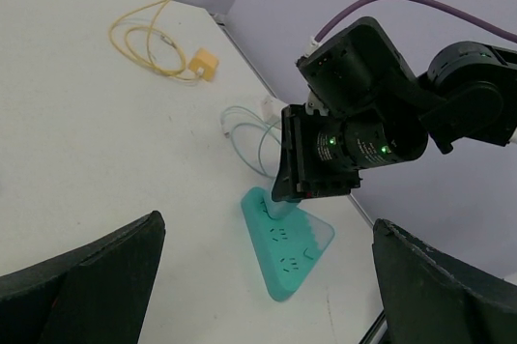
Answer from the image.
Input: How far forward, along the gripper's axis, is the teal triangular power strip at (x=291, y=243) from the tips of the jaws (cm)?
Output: 16.8 cm.
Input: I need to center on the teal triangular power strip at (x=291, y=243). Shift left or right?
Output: Right.
